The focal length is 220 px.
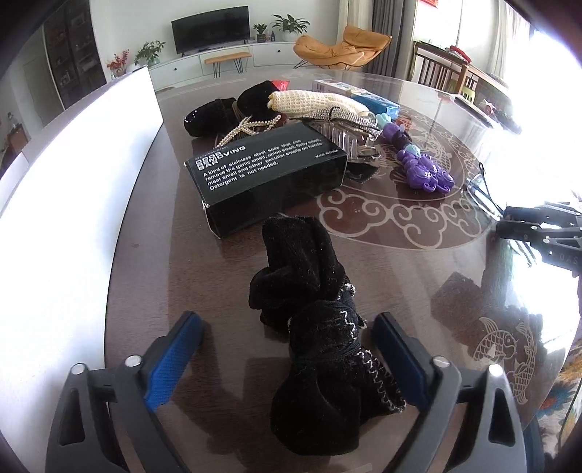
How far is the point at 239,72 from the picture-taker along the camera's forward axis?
1884 mm

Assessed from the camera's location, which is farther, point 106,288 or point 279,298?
point 106,288

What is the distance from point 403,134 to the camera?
0.191 meters

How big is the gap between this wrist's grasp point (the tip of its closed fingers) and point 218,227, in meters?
0.065

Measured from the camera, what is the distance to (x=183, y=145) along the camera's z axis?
8.44 inches

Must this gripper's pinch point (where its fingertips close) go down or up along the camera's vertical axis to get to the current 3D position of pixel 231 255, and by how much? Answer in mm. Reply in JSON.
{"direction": "up", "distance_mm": 33}

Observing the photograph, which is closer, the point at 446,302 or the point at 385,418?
the point at 385,418

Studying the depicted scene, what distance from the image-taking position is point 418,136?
0.233 metres

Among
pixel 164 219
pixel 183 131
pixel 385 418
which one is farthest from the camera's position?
pixel 183 131

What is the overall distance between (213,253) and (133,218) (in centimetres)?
9.1

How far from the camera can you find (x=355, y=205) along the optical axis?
0.528 feet

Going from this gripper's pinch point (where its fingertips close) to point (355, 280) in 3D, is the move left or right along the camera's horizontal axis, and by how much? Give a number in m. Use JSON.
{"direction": "right", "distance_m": 0.042}

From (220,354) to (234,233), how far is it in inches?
3.09

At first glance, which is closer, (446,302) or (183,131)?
(446,302)

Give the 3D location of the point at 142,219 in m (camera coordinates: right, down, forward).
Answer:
(-0.120, -0.027, 0.157)

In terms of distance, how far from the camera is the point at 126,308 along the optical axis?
11.8 cm

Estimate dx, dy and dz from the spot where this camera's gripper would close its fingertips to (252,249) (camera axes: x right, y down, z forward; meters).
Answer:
(-0.021, -0.037, 0.011)

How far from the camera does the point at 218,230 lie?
134 mm

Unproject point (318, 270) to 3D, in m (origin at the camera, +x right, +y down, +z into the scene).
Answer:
(0.013, 0.008, 0.094)

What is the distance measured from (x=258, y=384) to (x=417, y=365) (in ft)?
0.250

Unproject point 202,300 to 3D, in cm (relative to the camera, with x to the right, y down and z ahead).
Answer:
(-4.9, 2.8, 12.4)

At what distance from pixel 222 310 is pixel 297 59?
287.8cm

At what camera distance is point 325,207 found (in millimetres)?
160

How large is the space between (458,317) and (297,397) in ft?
0.399

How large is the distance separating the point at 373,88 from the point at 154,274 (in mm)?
484

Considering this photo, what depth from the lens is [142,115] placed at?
0.188 metres

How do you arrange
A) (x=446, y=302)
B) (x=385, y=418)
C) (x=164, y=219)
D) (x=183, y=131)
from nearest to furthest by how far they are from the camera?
(x=385, y=418)
(x=446, y=302)
(x=164, y=219)
(x=183, y=131)
